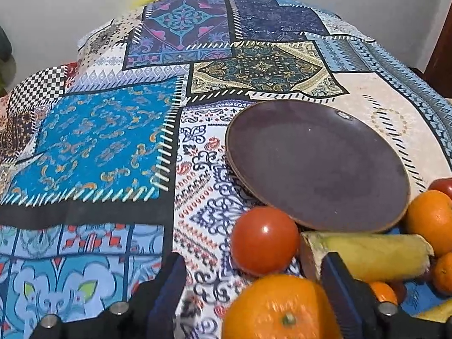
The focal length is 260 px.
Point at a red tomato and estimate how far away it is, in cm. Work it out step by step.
Location: (265, 241)
Edges: (230, 242), (300, 242)
Size in the image = 300 - 230 = 70 px
Physical size ~ 4.5 cm
Distance = focal length * physical size / size in the image = 260 * 4.5 / 70 = 16.7 cm
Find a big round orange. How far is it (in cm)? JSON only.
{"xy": [280, 329], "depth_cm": 11.0}
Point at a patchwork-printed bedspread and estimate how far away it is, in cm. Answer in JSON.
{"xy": [93, 138], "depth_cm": 25.4}
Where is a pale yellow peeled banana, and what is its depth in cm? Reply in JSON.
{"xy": [376, 258], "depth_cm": 16.0}
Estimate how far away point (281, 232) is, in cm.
15.8
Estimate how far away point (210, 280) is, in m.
0.17
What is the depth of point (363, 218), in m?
0.21
